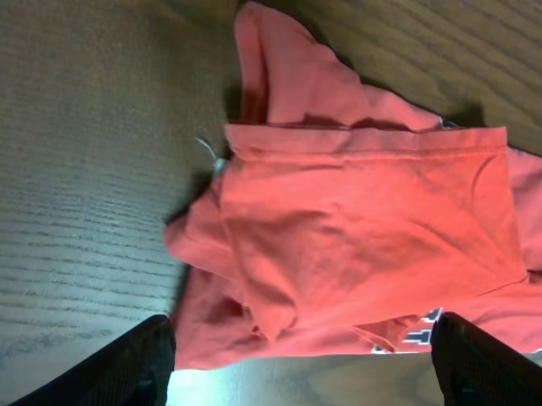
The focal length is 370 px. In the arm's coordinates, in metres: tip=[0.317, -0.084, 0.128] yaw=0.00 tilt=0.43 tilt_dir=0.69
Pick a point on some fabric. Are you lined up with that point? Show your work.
Fabric: at (375, 219)
Where the gripper would land: (229, 223)
Error right in the picture ≈ 0.092 m
Error up in the picture ≈ -0.003 m
Picture right, in the arm's axes = (cos(yaw), sin(yaw)) = (cos(0.00), sin(0.00)) = (1.000, 0.000)
Picture up, in the arm's axes = (-sin(yaw), cos(yaw)) = (0.000, 1.000)
Move = error right * picture right + error up * picture up = 0.092 * (1.000, 0.000) + (-0.003) * (0.000, 1.000) = (0.092, -0.003) m
New position = tip + move = (0.317, -0.084) + (0.092, -0.003) = (0.409, -0.087) m
Distance to move = sqrt(0.092^2 + (-0.003)^2) = 0.092 m
Lined up (within 0.02 m)? 0.092 >= 0.02, so no
